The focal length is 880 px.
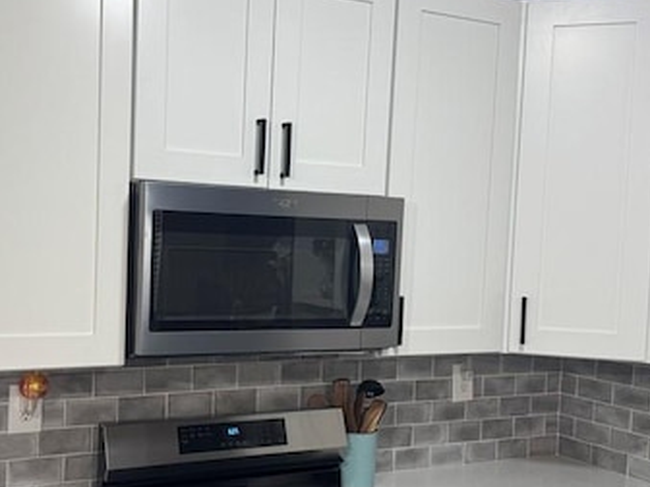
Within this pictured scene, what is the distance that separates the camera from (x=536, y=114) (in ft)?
8.42

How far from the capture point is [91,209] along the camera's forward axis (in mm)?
1885

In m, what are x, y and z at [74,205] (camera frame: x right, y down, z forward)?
(-0.54, -0.08, 1.86)

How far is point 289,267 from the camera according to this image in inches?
83.6

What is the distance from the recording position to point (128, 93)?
192 cm

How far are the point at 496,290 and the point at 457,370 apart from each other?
1.48 feet

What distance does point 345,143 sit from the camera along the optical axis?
2.23 meters

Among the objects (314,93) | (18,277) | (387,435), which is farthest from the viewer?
(387,435)

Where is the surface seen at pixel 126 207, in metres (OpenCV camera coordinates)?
(-0.44, -0.08, 1.93)

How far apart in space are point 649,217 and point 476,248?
456 millimetres

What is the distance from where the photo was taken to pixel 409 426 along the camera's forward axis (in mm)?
2787

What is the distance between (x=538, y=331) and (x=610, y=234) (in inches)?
12.9

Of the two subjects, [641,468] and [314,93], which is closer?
[314,93]

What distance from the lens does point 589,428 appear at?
303 centimetres

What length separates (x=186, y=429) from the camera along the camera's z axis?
226 centimetres

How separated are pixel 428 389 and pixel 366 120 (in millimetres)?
984

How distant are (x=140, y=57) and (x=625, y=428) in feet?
6.41

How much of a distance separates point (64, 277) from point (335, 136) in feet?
2.52

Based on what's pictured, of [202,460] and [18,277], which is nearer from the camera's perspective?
[18,277]

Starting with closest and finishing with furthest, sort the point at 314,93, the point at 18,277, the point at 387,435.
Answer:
the point at 18,277 → the point at 314,93 → the point at 387,435

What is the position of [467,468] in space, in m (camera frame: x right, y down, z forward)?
(0.46, 0.73, 2.86)

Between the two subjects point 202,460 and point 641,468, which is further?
point 641,468

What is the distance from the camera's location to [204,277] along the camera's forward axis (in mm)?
2000
